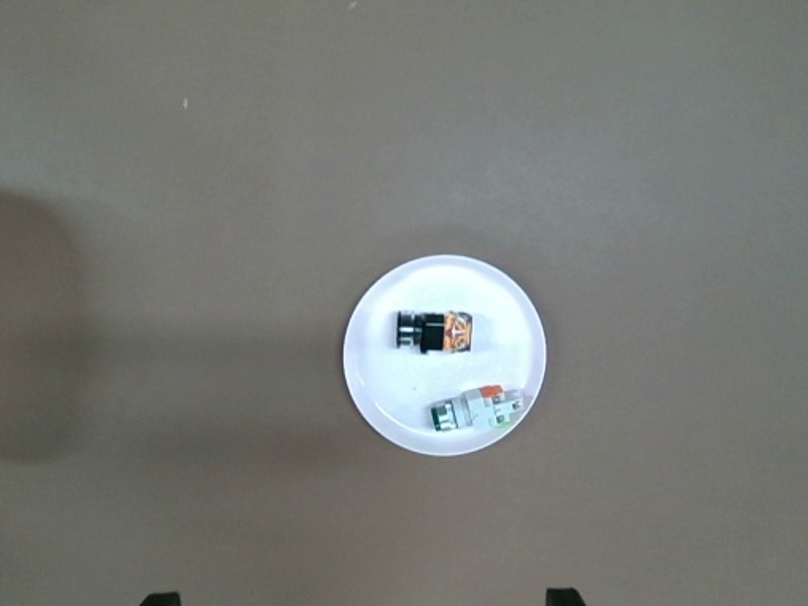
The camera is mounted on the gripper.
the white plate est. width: 18.4 cm
